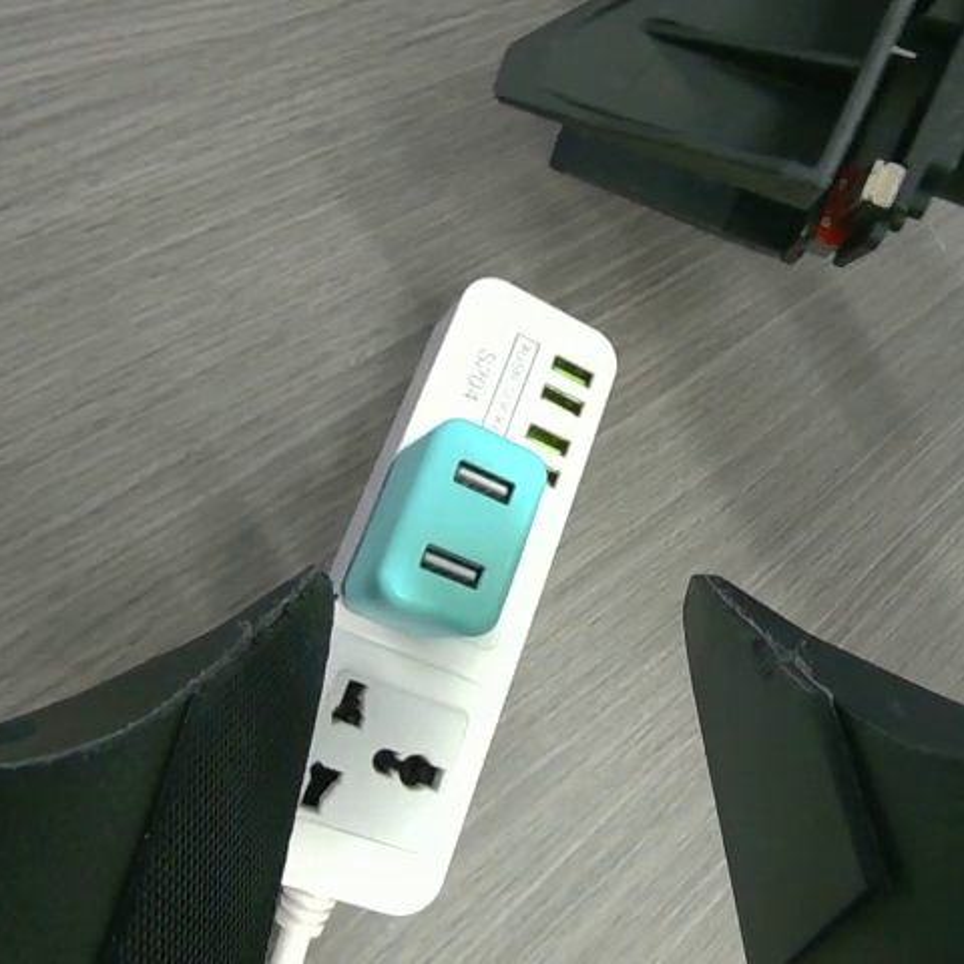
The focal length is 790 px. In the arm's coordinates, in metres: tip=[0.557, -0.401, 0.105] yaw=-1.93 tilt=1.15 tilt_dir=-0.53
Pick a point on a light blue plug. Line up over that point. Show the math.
Light blue plug: pixel (442, 543)
Going straight down, the gripper lands at: (505, 585)
Gap right in the image ≈ -0.013 m
Gap up in the image ≈ 0.008 m
Image right, in the arm's axes = (cos(yaw), sin(yaw)) = (cos(-1.93), sin(-1.93)) = (-0.352, -0.936)
Image up, in the arm's axes = (-sin(yaw), cos(yaw)) = (0.936, -0.352)
Move = gap right × image right + gap up × image up = -0.013 × (-0.352, -0.936) + 0.008 × (0.936, -0.352) = (0.012, 0.009) m
Goal = tip + move = (0.557, -0.401) + (0.012, 0.009) = (0.569, -0.392) m
Distance to move = √(0.012² + 0.009²) = 0.015 m
Lined up before the move (within 0.02 m)? 0.015 < 0.02, so yes
